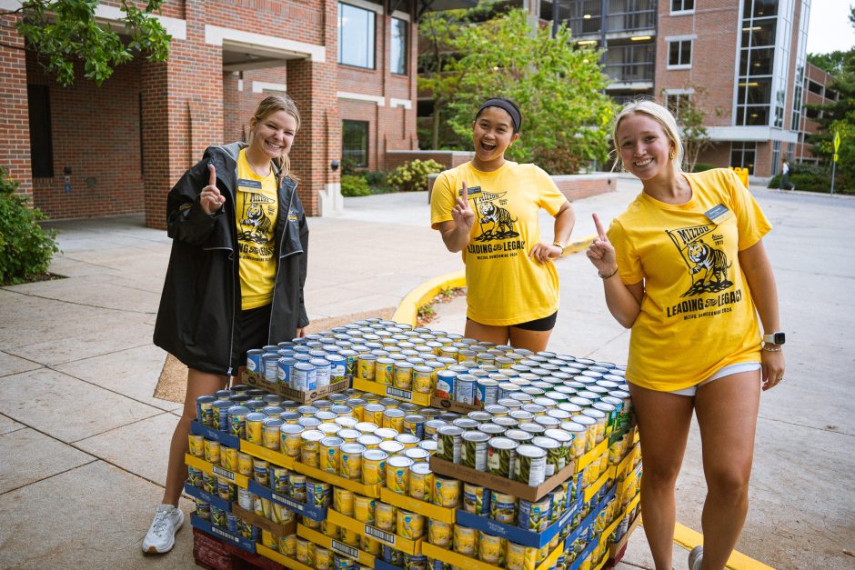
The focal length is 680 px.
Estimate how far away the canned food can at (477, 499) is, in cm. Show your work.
Opposite edges: (476, 485), (476, 515)
True size ≈ 11.0 cm
Apparent size = 515 - 485 = 30 px
Depth = focal length · true size / apparent size = 680 · 11.0 / 30 = 249.3 cm
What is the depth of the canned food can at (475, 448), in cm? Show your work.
Opposite edges: (475, 430), (475, 470)
True size ≈ 14.8 cm
Apparent size = 470 - 430 = 40 px
Depth = focal length · true size / apparent size = 680 · 14.8 / 40 = 251.6 cm
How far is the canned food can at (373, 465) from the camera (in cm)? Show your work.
Opposite edges: (374, 449), (374, 485)
True size ≈ 14.2 cm
Apparent size = 485 - 449 = 36 px
Depth = focal length · true size / apparent size = 680 · 14.2 / 36 = 268.2 cm
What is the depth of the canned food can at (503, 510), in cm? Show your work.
Opposite edges: (503, 493), (503, 523)
True size ≈ 10.9 cm
Apparent size = 523 - 493 = 30 px
Depth = focal length · true size / apparent size = 680 · 10.9 / 30 = 247.1 cm
